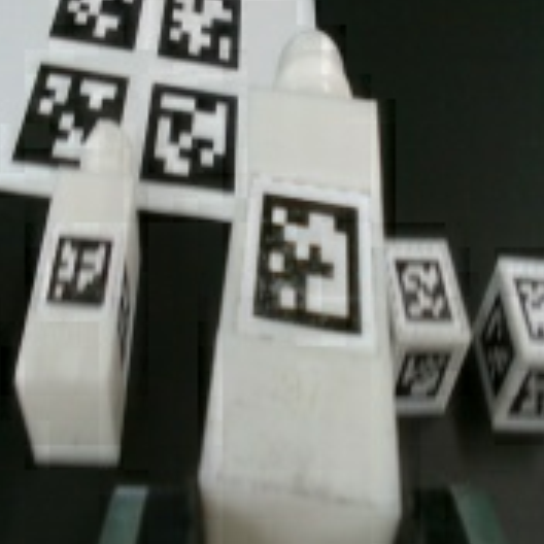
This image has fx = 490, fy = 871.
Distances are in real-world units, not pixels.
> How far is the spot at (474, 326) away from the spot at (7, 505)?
20.2 cm
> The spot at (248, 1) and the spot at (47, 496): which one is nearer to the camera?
the spot at (47, 496)
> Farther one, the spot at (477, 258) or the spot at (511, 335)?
the spot at (477, 258)
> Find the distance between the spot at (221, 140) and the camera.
26.5 cm
